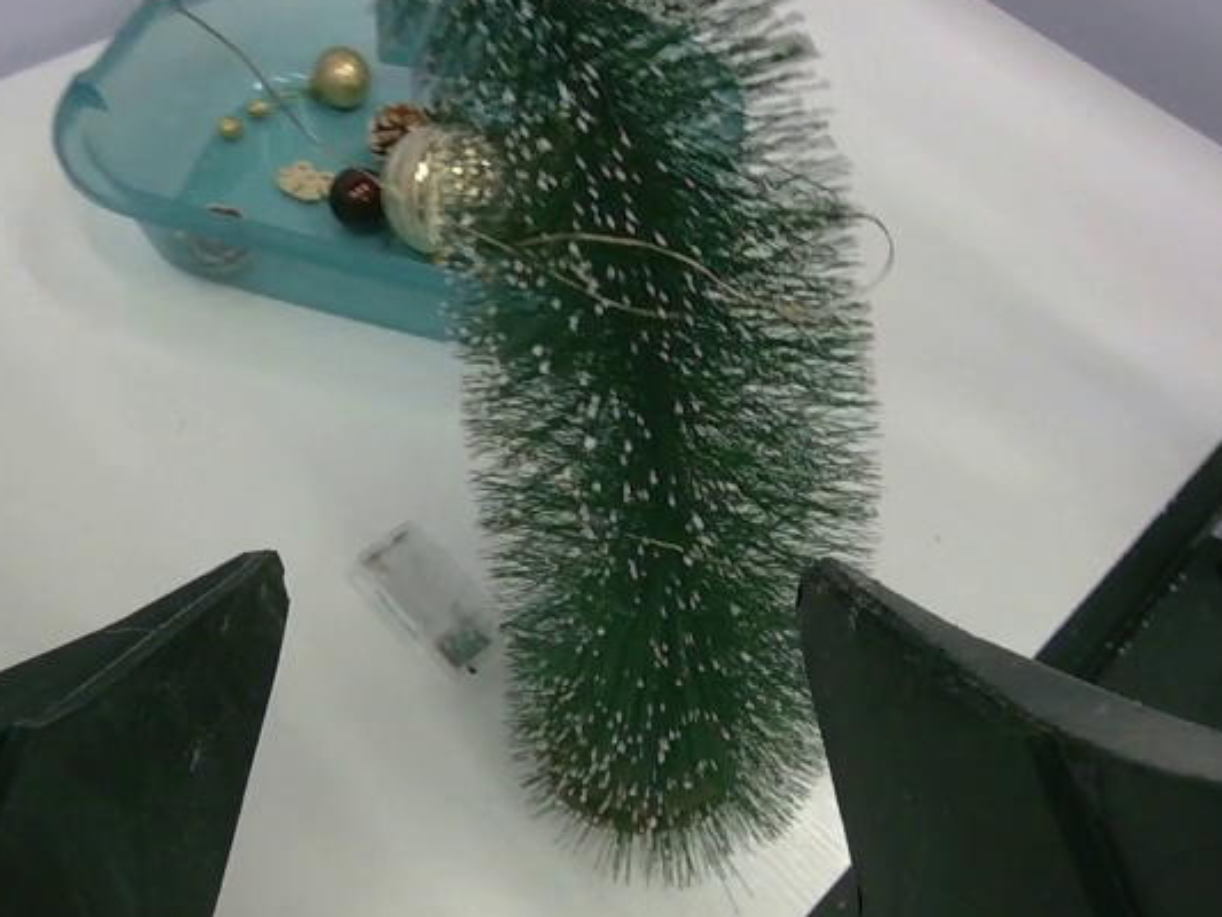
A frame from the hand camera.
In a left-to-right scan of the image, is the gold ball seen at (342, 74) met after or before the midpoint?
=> Before
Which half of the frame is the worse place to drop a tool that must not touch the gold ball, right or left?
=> Left
